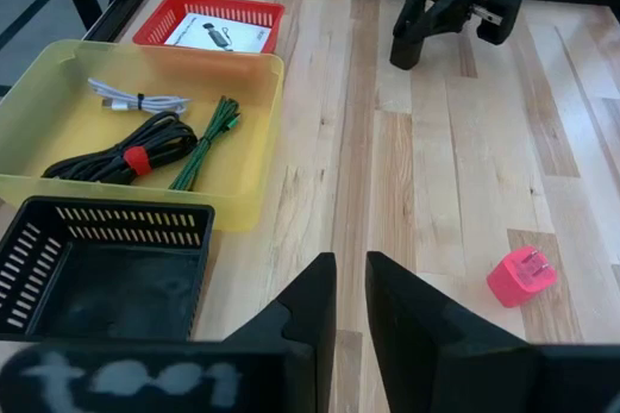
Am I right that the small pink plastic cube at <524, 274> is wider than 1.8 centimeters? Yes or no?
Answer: yes
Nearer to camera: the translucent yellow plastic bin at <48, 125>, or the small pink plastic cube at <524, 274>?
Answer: Should be the small pink plastic cube.
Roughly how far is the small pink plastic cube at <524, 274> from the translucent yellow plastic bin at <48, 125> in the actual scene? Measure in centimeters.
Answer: Roughly 47.6 centimeters.
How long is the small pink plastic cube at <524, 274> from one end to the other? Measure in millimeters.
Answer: I'd put the small pink plastic cube at <524, 274> at 49 millimeters.
